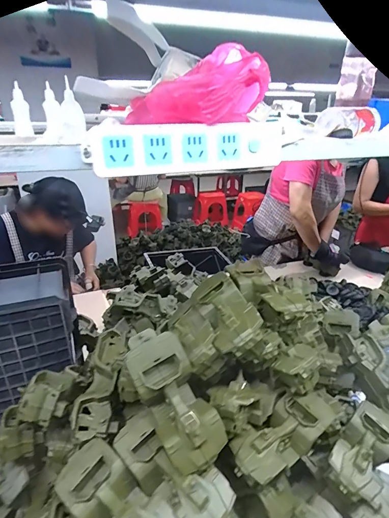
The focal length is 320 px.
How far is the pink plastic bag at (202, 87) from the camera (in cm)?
36.5
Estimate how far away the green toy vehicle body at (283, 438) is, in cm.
49.9
